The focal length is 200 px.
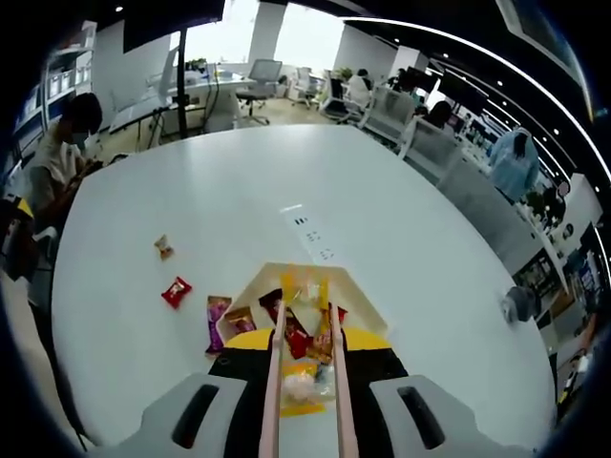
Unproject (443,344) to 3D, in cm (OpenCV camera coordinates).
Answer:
(24.2, 19.7, 26.4)

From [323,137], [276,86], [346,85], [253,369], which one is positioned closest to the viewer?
[253,369]

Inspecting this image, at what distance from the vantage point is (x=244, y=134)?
598mm

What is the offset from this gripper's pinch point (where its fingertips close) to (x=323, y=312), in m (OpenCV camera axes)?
(0.008, 0.052, 0.139)

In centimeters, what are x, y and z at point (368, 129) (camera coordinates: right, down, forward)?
(61.5, -111.3, 183.8)

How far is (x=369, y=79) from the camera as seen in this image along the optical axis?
2361mm

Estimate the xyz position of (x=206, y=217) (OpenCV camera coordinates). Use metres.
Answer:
(-0.191, -0.035, 0.342)

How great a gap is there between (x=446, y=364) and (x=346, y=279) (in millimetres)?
254

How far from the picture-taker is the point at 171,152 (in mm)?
464

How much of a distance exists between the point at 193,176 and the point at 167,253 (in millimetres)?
219

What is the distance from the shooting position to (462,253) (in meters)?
0.44

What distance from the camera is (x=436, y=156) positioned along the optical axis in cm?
129.5

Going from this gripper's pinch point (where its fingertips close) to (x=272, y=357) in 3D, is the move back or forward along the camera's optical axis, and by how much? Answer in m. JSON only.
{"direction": "back", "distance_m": 0.056}

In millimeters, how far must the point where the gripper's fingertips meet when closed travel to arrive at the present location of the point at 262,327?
147

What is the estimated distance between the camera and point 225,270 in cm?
28.5

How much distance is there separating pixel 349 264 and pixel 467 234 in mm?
482

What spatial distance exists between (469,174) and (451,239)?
0.38 metres

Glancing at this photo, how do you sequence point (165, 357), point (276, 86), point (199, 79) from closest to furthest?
point (165, 357)
point (199, 79)
point (276, 86)

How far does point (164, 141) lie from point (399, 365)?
281.9cm

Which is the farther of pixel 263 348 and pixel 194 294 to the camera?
pixel 194 294

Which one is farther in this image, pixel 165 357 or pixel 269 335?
pixel 165 357

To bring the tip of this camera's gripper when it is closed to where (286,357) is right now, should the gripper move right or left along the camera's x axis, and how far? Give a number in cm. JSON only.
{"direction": "left", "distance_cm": 3.9}

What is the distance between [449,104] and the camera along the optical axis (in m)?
1.18

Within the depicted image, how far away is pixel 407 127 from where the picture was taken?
1.57 meters

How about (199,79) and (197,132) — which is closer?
(199,79)

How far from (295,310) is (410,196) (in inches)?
19.48

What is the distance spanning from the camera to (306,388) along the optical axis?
6.89 inches
